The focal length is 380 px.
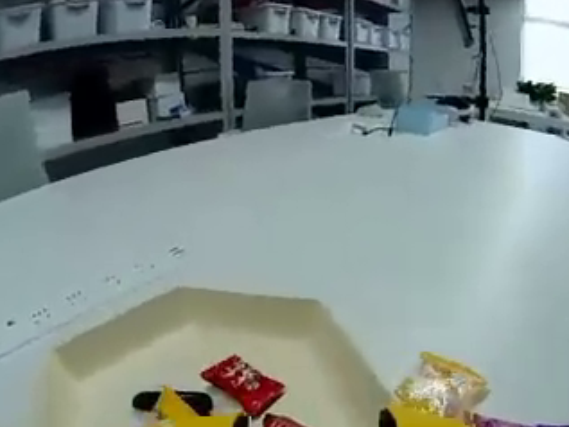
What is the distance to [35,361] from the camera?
0.774 feet

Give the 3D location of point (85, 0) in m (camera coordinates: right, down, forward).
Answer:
(-1.046, -1.123, 1.553)

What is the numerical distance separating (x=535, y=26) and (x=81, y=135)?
5502mm

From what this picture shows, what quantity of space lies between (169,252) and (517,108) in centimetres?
331.8

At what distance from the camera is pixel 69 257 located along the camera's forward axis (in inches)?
16.11

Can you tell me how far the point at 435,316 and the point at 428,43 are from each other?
5551 mm

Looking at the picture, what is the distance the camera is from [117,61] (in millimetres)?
2322

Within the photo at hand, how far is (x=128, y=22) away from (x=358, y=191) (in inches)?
73.04

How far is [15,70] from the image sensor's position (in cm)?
173.1

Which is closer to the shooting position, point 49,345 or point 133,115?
point 49,345

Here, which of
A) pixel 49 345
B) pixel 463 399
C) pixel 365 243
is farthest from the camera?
pixel 365 243

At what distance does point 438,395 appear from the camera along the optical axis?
0.595ft

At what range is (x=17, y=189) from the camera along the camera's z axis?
2.511 feet

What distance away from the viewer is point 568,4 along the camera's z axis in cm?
352.3

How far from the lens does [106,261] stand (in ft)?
1.301

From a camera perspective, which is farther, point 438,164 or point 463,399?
point 438,164

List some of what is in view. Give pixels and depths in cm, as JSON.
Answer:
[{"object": "container", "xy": [115, 361], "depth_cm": 23.0}, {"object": "bench", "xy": [481, 244], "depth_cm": 39.3}]

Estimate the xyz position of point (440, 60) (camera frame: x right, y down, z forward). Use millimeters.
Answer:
(2164, -2226, 4763)
